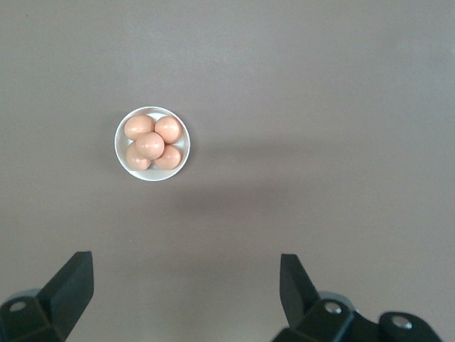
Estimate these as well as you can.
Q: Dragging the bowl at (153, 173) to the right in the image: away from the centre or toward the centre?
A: Toward the centre.
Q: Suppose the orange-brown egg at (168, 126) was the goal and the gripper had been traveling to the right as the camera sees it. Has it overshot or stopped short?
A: Overshot.
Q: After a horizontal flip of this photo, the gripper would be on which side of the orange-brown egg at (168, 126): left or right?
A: Left.
